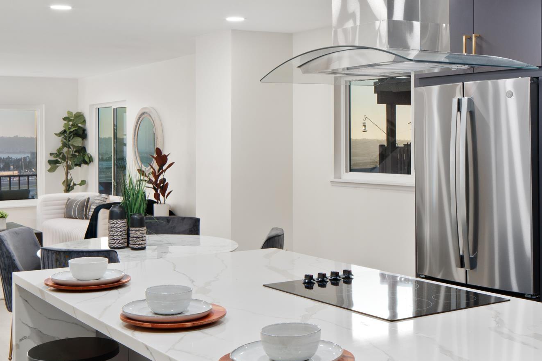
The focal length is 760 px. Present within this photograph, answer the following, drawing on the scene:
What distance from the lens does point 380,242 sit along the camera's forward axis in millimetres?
5929

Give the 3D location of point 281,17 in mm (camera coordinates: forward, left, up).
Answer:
(5881, -88, 1247)

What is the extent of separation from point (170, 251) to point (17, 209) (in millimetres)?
7431

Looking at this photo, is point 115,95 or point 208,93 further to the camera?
point 115,95

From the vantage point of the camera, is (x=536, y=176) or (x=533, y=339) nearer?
(x=533, y=339)

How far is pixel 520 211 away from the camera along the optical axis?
3.69m

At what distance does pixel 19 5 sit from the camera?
17.8ft

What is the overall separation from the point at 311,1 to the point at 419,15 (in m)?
2.55

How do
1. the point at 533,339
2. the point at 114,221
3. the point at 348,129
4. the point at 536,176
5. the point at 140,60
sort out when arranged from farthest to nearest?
the point at 140,60 > the point at 348,129 > the point at 114,221 > the point at 536,176 > the point at 533,339

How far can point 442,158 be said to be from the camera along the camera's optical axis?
406 cm

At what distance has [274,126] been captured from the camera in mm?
6757

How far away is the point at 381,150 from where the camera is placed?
601cm

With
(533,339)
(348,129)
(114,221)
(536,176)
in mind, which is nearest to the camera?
(533,339)

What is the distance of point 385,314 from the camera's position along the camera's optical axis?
89.1 inches

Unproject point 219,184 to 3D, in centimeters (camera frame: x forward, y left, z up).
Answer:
(671, 44, -3)

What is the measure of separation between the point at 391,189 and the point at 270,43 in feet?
5.93

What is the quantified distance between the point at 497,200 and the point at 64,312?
2.13 m

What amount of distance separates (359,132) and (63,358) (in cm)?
390

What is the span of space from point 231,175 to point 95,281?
380 centimetres

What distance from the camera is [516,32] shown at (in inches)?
150

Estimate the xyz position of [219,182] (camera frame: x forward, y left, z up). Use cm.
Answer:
(671, 44, -2)

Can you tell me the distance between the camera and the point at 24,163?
37.4 feet

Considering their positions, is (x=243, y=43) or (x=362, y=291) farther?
(x=243, y=43)
